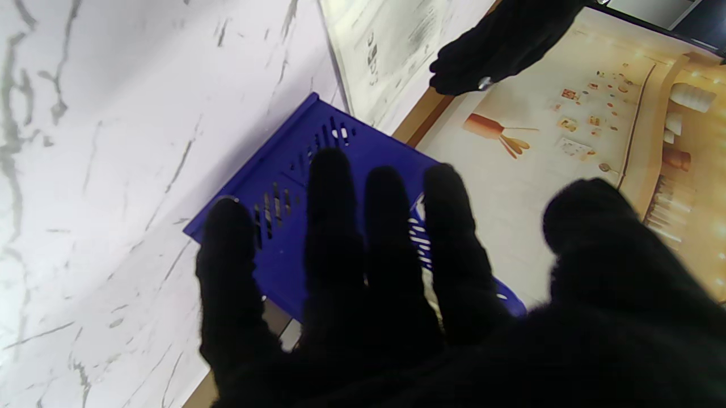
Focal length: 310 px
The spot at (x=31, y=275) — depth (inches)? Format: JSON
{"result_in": 5.9}
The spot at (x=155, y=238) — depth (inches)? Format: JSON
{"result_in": 8.6}
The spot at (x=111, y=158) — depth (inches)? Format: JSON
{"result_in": 6.2}
